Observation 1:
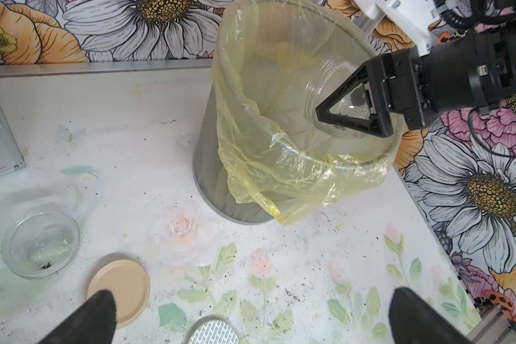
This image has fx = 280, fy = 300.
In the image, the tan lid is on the left.
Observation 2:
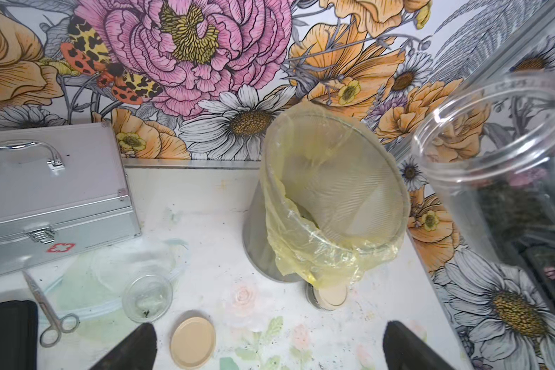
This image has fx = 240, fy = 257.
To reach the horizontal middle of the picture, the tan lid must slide right.
